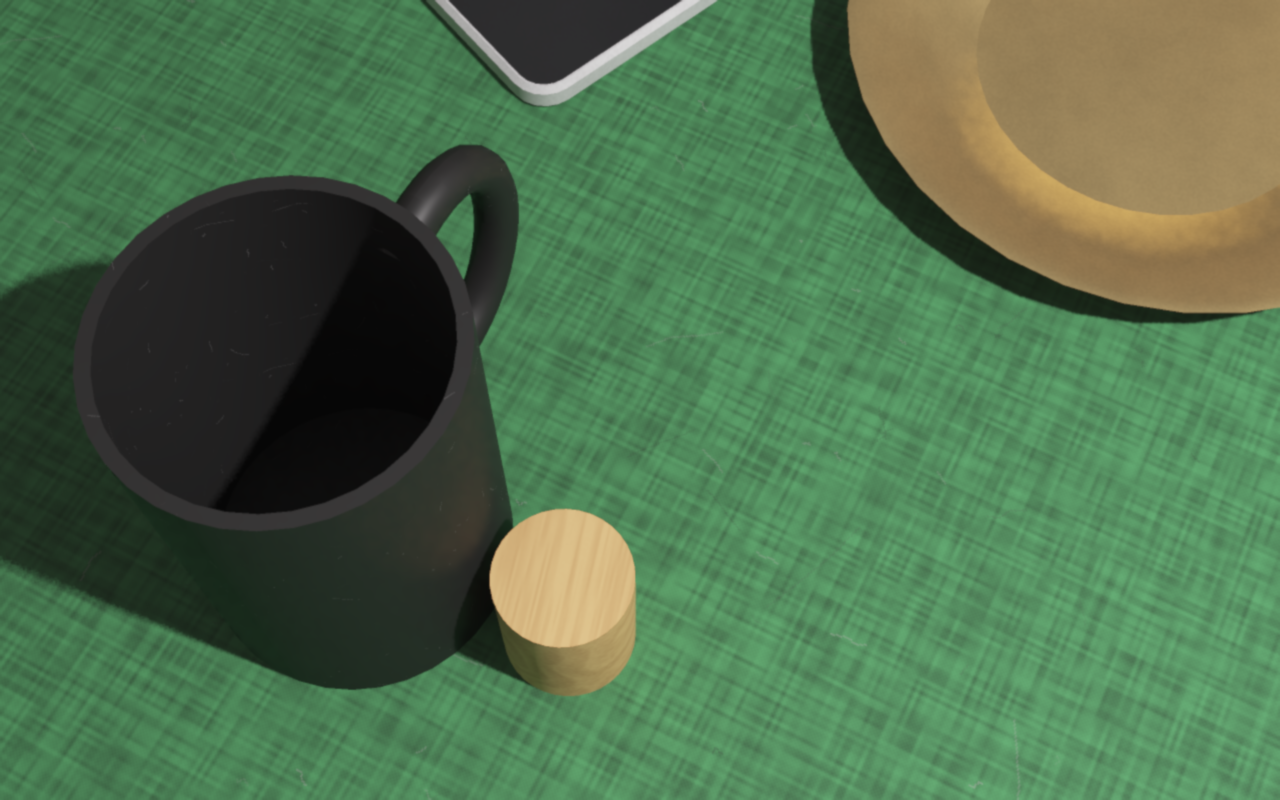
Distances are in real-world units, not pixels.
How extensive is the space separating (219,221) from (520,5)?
0.154 metres

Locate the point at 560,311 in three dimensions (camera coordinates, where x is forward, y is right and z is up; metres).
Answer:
(0.400, -0.020, 0.022)

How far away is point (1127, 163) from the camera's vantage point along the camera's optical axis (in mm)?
413

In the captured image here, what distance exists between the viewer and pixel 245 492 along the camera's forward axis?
37.5cm

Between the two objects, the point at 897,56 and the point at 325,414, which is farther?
the point at 897,56

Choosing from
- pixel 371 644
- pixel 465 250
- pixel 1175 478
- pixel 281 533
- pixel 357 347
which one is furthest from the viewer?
pixel 465 250

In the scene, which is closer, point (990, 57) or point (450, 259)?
point (450, 259)

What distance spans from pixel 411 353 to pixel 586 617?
0.070m

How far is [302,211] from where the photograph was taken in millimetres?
305

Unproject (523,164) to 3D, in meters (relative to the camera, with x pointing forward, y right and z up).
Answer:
(0.418, -0.030, 0.061)

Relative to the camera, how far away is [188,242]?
0.989ft

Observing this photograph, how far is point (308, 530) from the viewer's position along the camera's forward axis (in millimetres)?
272

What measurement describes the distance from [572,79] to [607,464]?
106 mm

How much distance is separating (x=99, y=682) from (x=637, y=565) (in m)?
0.123

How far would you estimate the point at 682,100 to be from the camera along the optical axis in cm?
42.7

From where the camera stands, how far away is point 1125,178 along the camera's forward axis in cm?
41.2

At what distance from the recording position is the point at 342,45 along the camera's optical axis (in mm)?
434
